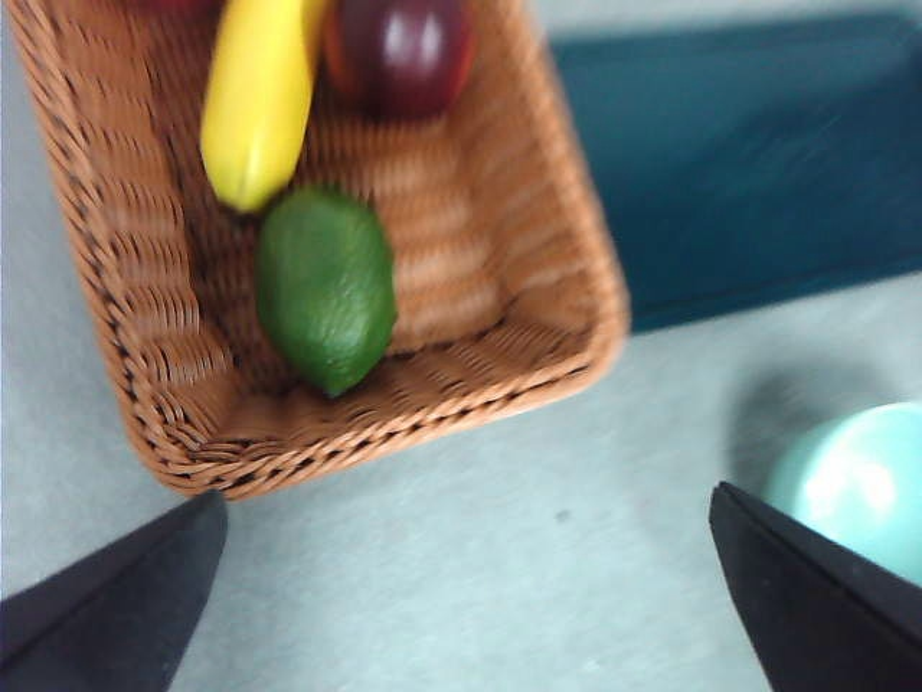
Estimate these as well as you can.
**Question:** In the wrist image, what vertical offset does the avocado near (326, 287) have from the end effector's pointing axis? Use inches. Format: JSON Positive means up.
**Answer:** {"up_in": 0.2}

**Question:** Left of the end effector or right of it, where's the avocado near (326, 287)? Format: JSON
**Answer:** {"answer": "left"}

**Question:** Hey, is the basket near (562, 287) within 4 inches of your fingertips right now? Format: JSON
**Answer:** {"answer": false}

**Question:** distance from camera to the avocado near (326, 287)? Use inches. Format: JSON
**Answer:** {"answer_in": 9.8}

